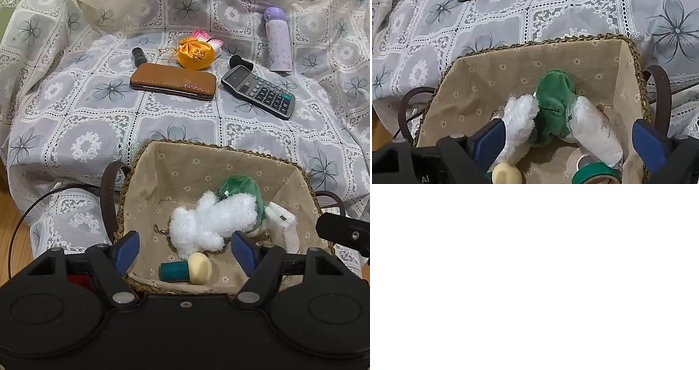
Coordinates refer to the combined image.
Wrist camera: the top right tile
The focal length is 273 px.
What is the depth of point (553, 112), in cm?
27.8
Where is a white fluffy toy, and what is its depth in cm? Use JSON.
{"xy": [520, 120], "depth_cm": 25.7}
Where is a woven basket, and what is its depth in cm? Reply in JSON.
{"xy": [527, 65], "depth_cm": 32.8}
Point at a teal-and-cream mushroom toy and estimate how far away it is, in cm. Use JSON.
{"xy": [507, 179], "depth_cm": 26.8}
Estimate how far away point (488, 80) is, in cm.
34.8
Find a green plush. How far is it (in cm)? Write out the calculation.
Location: (556, 101)
Edge pixels: (550, 142), (560, 69)
Size in pixels = √((560 - 550)² + (142 - 69)²) = 74 px
Physical size ≈ 8.2 cm
Distance = focal length · physical size / size in pixels = 273 · 8.2 / 74 = 30.3 cm
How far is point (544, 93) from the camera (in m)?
0.286
